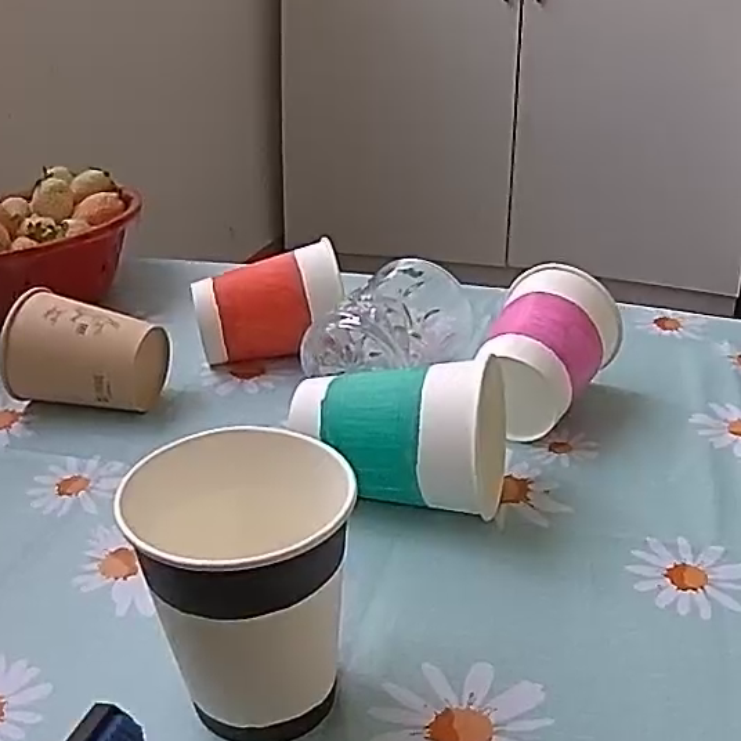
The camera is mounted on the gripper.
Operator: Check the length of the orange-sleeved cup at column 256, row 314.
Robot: 9 centimetres
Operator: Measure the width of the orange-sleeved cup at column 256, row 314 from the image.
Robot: 6 centimetres
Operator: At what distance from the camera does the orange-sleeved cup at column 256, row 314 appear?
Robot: 50 centimetres
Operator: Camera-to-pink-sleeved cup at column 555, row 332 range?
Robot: 45 centimetres
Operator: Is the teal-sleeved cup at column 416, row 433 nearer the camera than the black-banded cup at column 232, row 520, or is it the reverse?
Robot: the black-banded cup
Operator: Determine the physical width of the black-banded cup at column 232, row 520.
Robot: 6 centimetres
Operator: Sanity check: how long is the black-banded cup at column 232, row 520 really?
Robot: 10 centimetres
